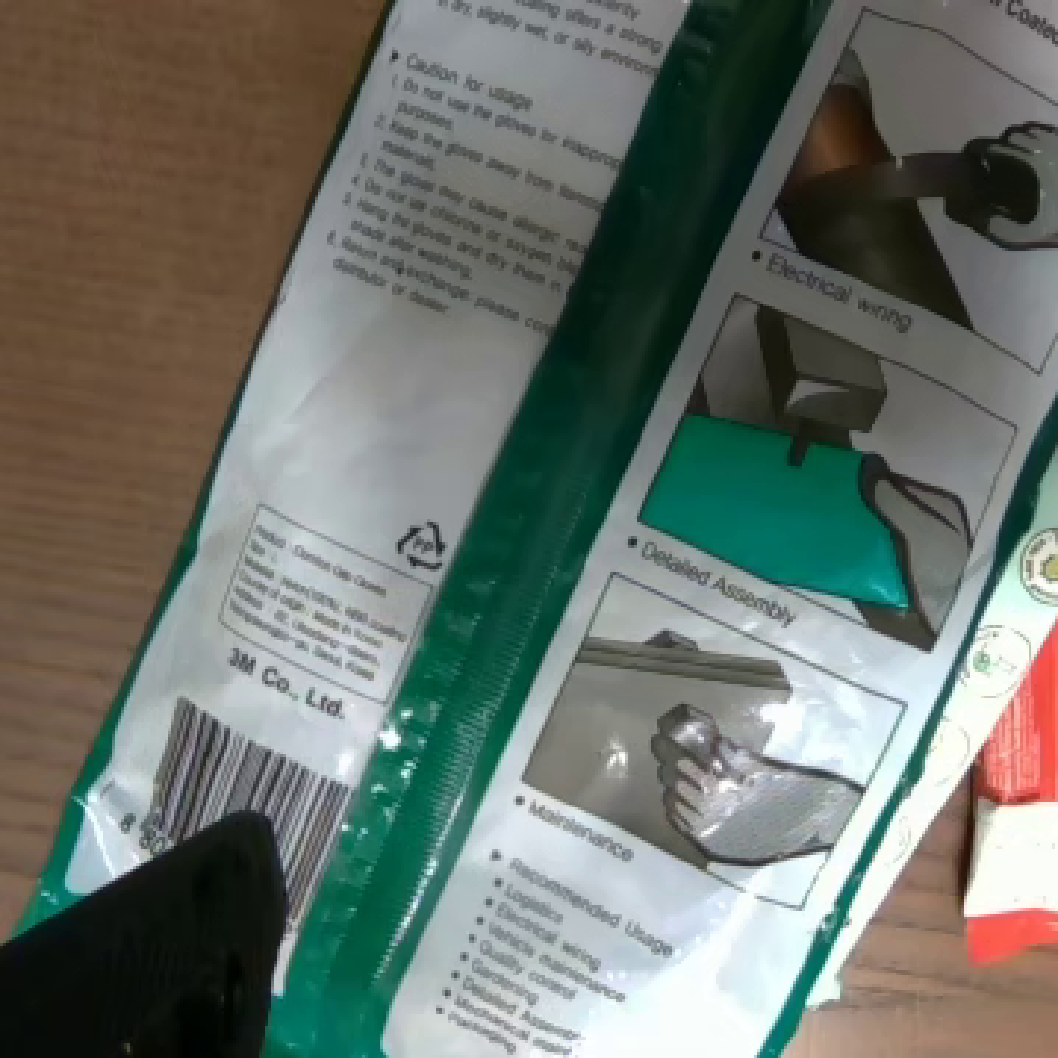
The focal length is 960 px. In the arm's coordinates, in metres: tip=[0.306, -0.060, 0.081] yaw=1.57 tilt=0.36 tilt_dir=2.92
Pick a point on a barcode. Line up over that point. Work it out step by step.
Barcode: pixel (225, 776)
Where the gripper would land: (631, 706)
Offset right in the picture ≈ -0.070 m
Offset up in the picture ≈ -0.016 m
Picture right, in the arm's axes = (cos(yaw), sin(yaw)) = (cos(1.57), sin(1.57)) = (0.001, 1.000)
Picture up, in the arm's axes = (-sin(yaw), cos(yaw)) = (-1.000, 0.001)
Move = offset right × picture right + offset up × picture up = -0.070 × (0.001, 1.000) + (-0.016) × (-1.000, 0.001) = (0.016, -0.070) m
New position = tip + move = (0.306, -0.060) + (0.016, -0.070) = (0.322, -0.130) m
Distance to move = √(0.016² + (-0.070)²) = 0.072 m
Lined up before moving (within 0.02 m)? 0.072 ≥ 0.02, so no
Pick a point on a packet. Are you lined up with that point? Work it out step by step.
Packet: pixel (526, 632)
Where the gripper would land: (631, 706)
Offset right in the picture ≈ -0.017 m
Offset up in the picture ≈ 0.012 m
Picture right, in the arm's axes = (cos(yaw), sin(yaw)) = (cos(1.57), sin(1.57)) = (0.001, 1.000)
Picture up, in the arm's axes = (-sin(yaw), cos(yaw)) = (-1.000, 0.001)
Move = offset right × picture right + offset up × picture up = -0.017 × (0.001, 1.000) + 0.012 × (-1.000, 0.001) = (-0.012, -0.017) m
New position = tip + move = (0.306, -0.060) + (-0.012, -0.017) = (0.294, -0.077) m
Distance to move = √((-0.012)² + (-0.017)²) = 0.021 m
Lined up (within 0.02 m)? 0.021 ≥ 0.02, so no
